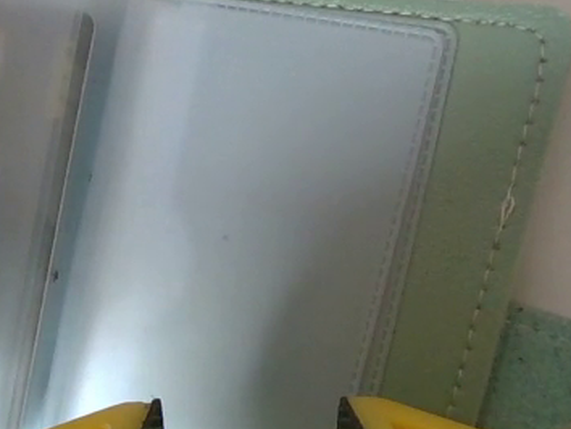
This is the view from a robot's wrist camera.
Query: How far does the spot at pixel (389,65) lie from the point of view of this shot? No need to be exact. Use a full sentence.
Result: Relative to the camera, the spot at pixel (389,65) sits at a depth of 98mm.
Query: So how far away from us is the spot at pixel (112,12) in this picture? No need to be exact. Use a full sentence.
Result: The range from the camera to the spot at pixel (112,12) is 117mm.
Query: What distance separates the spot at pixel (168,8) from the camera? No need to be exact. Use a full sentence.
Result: Along the camera's viewing axis, the spot at pixel (168,8) is 113mm out.
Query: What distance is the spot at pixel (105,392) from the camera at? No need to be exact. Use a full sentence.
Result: The range from the camera to the spot at pixel (105,392) is 118mm.
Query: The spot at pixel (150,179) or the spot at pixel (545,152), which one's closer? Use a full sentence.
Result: Weighing the spot at pixel (545,152) against the spot at pixel (150,179) for camera distance, the nearer is the spot at pixel (545,152).
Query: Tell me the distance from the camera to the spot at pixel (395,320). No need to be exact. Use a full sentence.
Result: From the look of it, the spot at pixel (395,320) is 98mm from the camera.
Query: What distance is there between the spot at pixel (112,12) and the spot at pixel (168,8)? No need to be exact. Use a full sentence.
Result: Taking depth into account, the spot at pixel (112,12) and the spot at pixel (168,8) are 12mm apart.
